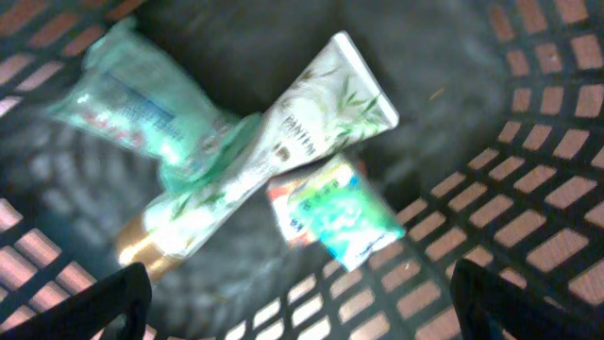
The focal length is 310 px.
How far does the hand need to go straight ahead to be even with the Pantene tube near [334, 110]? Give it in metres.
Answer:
0.131 metres.
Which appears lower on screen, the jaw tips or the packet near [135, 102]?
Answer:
The jaw tips.
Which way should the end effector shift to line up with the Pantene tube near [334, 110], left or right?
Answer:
Right.
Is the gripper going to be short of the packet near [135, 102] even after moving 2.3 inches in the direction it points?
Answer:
Yes.
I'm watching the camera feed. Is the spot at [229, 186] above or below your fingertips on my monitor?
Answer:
Above.
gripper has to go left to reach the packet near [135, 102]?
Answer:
Yes.
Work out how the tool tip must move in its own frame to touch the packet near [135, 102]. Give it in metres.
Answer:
Left by 0.102 metres, up by 0.028 metres, forward by 0.115 metres.
